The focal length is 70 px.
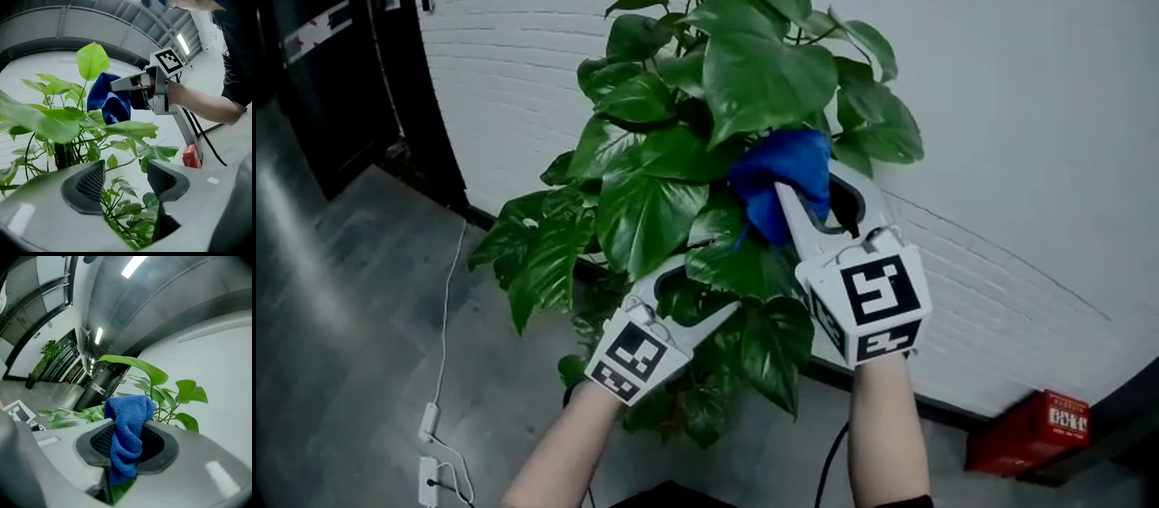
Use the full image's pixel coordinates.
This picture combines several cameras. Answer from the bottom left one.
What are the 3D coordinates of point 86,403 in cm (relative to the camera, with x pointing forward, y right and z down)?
(307.2, -178.5, 95.9)

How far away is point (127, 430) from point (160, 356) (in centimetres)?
139.3

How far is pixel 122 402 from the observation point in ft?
0.33

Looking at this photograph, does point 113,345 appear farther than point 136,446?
Yes

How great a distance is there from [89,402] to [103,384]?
1.06m

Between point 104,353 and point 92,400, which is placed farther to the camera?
point 104,353

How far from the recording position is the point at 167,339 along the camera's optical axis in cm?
144.0

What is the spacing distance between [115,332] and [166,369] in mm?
2544

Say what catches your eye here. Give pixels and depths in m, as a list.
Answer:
- blue cloth [127, 427]: 0.082 m

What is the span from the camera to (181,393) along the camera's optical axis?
186mm

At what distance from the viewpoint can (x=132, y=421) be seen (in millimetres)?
85

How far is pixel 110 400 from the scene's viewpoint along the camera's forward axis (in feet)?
0.36

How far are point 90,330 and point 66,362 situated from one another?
92.22 inches

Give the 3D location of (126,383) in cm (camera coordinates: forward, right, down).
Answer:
(160.4, 1.6, 3.8)

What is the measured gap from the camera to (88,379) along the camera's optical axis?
4724mm

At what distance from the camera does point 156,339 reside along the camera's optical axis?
1878 millimetres

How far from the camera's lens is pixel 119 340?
91.70 inches

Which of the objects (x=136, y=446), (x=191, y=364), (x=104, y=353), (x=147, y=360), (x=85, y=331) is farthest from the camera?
(x=104, y=353)
